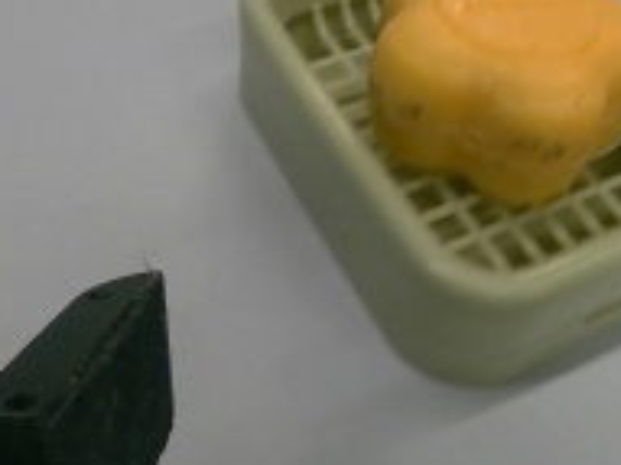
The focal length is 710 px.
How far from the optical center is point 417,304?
14.3 centimetres

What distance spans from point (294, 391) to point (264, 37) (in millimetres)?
87

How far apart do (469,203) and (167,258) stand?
0.074 m

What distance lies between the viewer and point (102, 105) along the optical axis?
0.681ft

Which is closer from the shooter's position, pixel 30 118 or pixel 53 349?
pixel 53 349

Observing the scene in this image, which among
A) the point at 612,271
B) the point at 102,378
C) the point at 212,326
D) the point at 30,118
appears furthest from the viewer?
the point at 30,118

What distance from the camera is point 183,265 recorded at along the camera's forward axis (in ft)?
0.568

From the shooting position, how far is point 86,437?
71 mm

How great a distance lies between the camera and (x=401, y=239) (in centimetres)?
14.1

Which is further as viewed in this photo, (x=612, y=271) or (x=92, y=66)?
(x=92, y=66)

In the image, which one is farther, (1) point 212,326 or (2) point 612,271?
(1) point 212,326

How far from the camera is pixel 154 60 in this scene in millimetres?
220

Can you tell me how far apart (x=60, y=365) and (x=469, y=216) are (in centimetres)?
10.8

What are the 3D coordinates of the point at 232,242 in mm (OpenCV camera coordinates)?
(-19, 3, 178)

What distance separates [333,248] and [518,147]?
5.3 centimetres

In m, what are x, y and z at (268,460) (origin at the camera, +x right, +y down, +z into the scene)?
(-0.009, 0.047, 0.143)

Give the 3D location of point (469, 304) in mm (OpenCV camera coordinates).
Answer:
(31, 14, 134)

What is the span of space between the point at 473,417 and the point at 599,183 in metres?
0.065

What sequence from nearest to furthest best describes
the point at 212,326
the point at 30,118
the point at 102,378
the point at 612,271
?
the point at 102,378, the point at 612,271, the point at 212,326, the point at 30,118

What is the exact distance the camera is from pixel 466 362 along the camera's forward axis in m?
0.147

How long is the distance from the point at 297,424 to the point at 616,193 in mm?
94

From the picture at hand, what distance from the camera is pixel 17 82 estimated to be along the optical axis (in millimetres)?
213

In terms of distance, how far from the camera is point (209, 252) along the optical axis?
0.176 m
